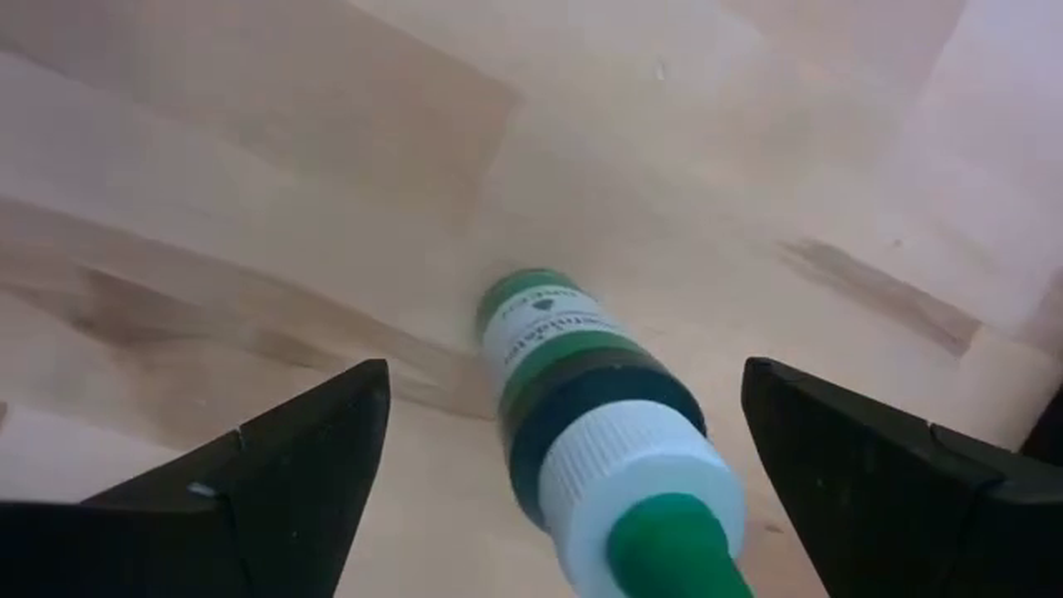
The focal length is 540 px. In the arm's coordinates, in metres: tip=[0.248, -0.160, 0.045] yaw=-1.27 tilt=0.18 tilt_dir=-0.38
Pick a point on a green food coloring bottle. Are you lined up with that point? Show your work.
Green food coloring bottle: pixel (585, 396)
Spot straight below the gripper: (581, 391)
Error right in the image ≈ -0.002 m
Error up in the image ≈ 0.005 m
Image right, in the arm's axes = (cos(yaw), sin(yaw)) = (cos(-1.27), sin(-1.27)) = (0.296, -0.955)
Image up, in the arm's axes = (-sin(yaw), cos(yaw)) = (0.955, 0.296)
Move = error right × image right + error up × image up = -0.002 × (0.296, -0.955) + 0.005 × (0.955, 0.296) = (0.004, 0.003) m
New position = tip + move = (0.248, -0.160) + (0.004, 0.003) = (0.252, -0.157) m
Length of the move = √(0.004² + 0.003²) = 0.005 m
Lined up (within 0.02 m)? 0.005 < 0.02, so yes
